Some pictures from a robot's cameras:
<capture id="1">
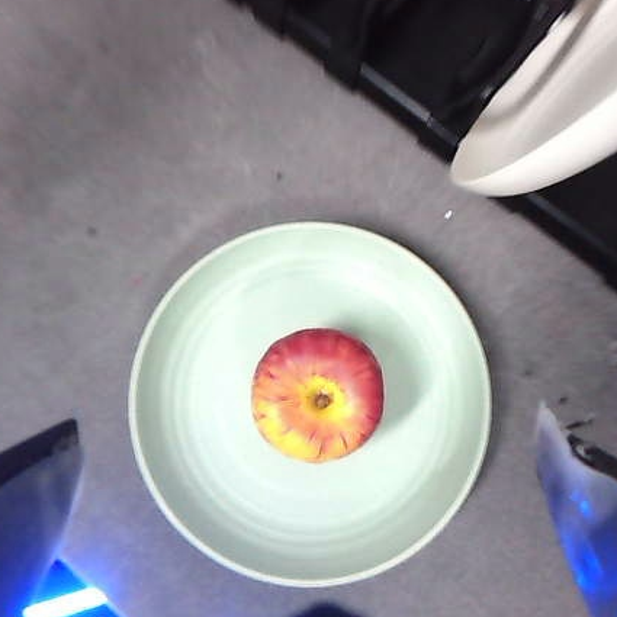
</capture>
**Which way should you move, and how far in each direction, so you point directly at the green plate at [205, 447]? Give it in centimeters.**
6.4 to the left, 13.8 down

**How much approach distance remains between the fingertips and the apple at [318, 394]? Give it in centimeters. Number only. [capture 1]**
17.3

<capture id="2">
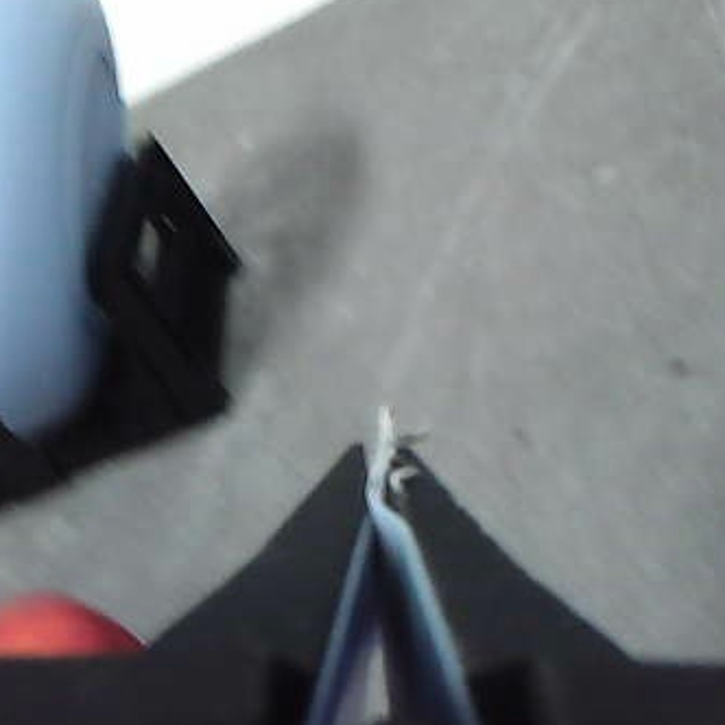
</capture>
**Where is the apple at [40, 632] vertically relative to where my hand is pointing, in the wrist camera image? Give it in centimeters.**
10.1 down

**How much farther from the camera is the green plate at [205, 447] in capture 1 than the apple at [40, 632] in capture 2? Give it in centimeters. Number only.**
12.9

